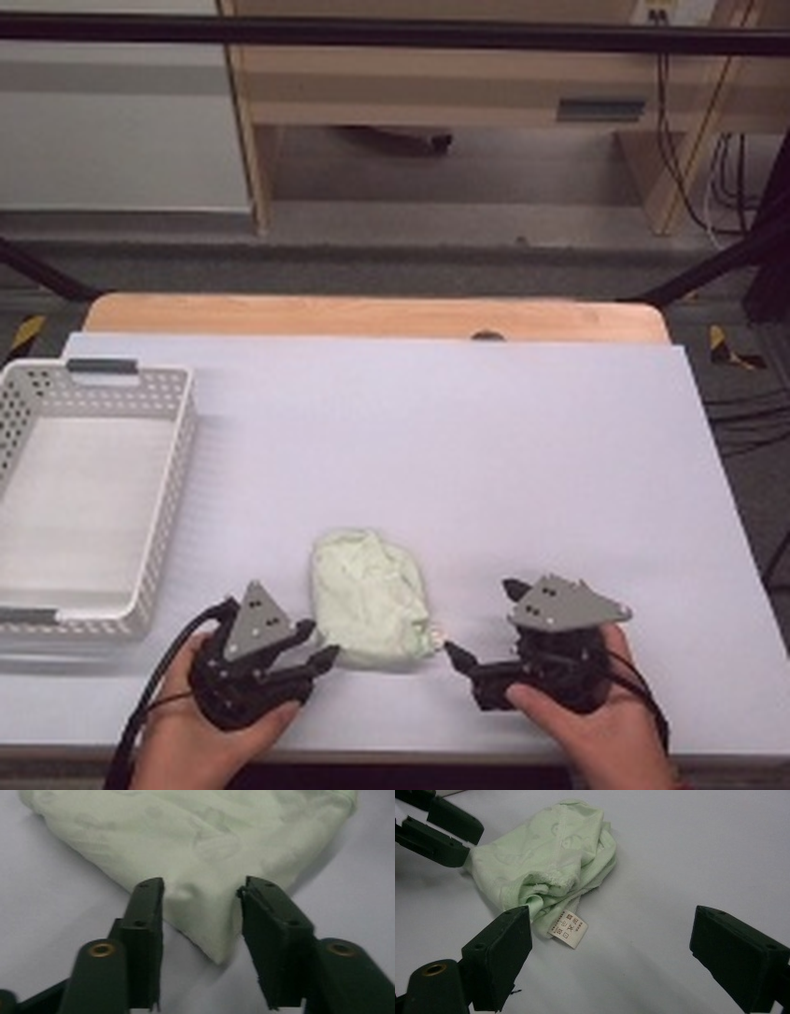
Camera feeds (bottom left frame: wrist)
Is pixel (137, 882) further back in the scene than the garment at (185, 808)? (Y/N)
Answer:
N
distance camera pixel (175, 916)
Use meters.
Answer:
around 0.103 m
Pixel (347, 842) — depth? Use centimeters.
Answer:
around 16.1 cm
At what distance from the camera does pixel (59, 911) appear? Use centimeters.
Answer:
around 12.2 cm
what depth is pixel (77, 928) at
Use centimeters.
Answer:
around 12.0 cm
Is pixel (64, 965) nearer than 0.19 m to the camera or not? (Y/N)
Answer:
Y
